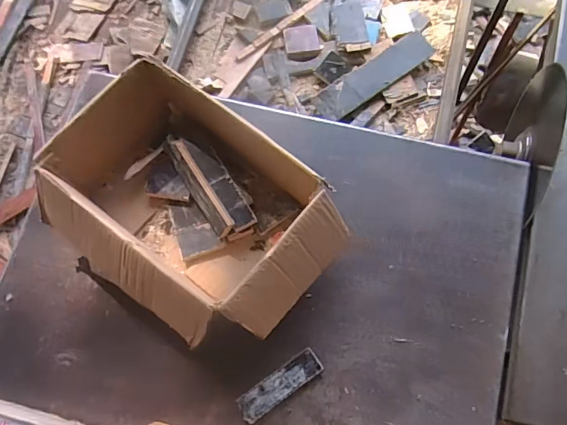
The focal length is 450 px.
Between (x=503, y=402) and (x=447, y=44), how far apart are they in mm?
591

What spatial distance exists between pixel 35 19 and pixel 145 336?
1.47 metres

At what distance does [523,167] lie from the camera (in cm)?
65.4

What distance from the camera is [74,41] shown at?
1.59 metres

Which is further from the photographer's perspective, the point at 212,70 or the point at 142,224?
the point at 212,70

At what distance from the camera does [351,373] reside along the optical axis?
59.3 centimetres

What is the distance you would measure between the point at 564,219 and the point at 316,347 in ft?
1.28

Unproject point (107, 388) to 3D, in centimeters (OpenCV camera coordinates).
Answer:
(-23.9, 24.0, 62.2)

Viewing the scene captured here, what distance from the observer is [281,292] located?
54.4 cm

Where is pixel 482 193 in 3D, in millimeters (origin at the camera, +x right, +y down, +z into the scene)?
(289, -27, 647)

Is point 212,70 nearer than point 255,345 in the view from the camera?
No

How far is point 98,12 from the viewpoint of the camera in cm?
162.1

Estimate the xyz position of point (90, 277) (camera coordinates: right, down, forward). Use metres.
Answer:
(-0.277, 0.095, 0.669)

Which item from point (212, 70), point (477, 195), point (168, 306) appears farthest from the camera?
point (212, 70)

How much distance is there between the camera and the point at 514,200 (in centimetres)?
64.0

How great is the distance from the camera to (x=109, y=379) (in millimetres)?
627

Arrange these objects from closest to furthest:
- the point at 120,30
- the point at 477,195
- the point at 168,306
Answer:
the point at 168,306, the point at 477,195, the point at 120,30

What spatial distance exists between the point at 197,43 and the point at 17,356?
1.894ft

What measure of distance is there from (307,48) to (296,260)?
443mm

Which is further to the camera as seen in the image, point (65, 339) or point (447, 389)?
point (65, 339)

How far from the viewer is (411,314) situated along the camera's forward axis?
23.88 inches

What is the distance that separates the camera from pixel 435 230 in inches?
25.05

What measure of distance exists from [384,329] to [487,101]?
2.069 ft
